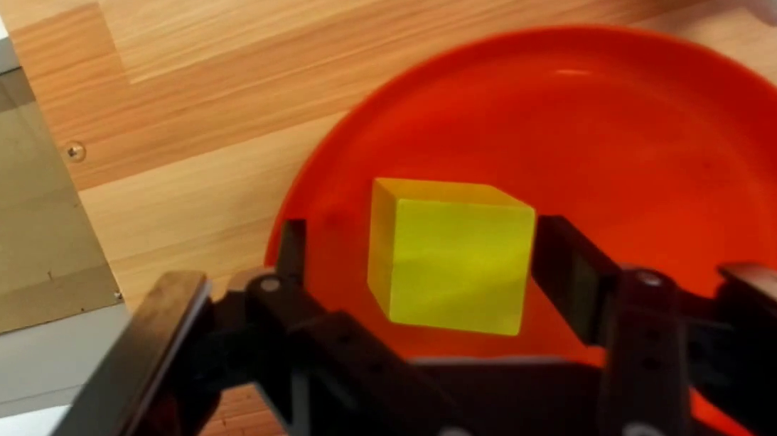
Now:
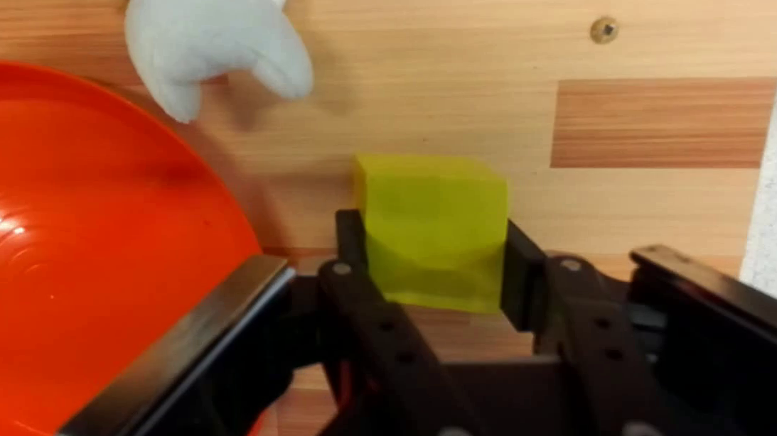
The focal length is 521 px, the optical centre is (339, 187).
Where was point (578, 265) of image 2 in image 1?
on the gripper
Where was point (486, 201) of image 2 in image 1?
moved
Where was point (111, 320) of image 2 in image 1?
hidden
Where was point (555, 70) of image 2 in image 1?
out of view
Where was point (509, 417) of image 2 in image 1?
on the gripper
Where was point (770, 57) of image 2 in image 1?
out of view
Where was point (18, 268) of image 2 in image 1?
hidden
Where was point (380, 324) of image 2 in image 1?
on the gripper
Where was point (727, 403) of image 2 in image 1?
on the gripper
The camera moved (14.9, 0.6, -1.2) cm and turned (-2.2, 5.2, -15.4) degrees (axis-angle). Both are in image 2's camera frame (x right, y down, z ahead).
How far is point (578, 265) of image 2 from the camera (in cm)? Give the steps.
Match in image 1: it moves with the camera, so can't triangulate
Depth by eye ≈ 12.7 cm
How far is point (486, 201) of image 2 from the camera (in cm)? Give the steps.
Match in image 1: it moved, so can't triangulate
Depth by eye ≈ 14.5 cm
